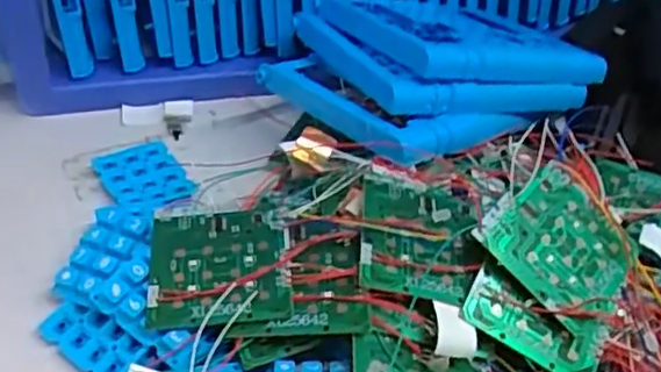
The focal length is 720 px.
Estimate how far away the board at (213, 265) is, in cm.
37.4
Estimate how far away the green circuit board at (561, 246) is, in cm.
37.2
